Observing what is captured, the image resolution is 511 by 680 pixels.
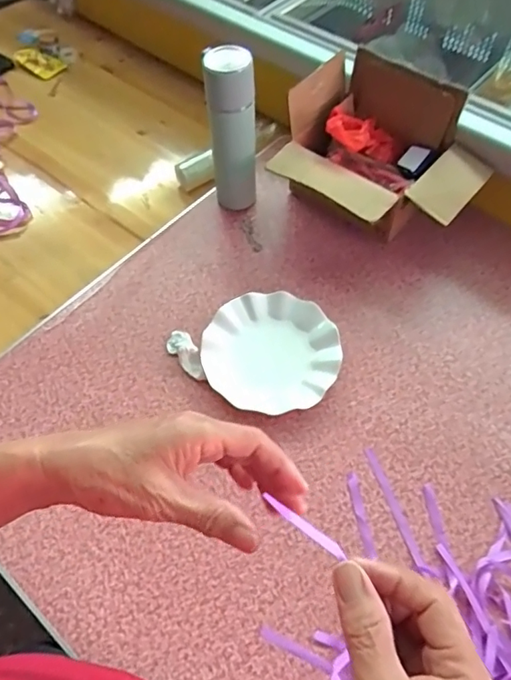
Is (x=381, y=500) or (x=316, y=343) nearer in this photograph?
(x=381, y=500)

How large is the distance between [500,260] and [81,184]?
0.750 metres

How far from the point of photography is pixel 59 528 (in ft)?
1.978

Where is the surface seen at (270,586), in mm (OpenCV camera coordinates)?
(17, 270, 567)

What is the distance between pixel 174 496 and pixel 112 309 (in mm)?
515

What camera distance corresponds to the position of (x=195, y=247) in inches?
32.45

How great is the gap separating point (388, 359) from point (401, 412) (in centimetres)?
8.0

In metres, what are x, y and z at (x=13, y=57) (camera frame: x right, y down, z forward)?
(-0.538, -0.628, 1.147)

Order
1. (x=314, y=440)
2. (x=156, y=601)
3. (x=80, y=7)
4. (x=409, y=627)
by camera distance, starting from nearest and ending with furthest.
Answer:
1. (x=409, y=627)
2. (x=156, y=601)
3. (x=314, y=440)
4. (x=80, y=7)

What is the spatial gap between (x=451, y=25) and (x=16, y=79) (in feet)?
4.867

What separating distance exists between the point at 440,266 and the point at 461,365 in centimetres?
16.6

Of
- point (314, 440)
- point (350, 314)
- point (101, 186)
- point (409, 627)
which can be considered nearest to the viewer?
point (409, 627)

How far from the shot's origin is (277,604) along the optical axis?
55.8 cm

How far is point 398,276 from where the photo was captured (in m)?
0.775

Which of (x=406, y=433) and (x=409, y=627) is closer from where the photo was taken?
(x=409, y=627)

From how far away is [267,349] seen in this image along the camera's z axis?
0.715 metres

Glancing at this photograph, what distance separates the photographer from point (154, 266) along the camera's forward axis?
0.804 m

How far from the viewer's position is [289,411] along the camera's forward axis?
0.657 metres

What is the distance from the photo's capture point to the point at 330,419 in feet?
2.191

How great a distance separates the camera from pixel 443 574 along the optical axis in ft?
1.856

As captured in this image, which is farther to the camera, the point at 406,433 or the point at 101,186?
the point at 101,186

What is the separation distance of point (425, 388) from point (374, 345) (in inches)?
3.54

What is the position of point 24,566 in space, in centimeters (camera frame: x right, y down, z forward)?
(-25.8, 25.4, 57.8)
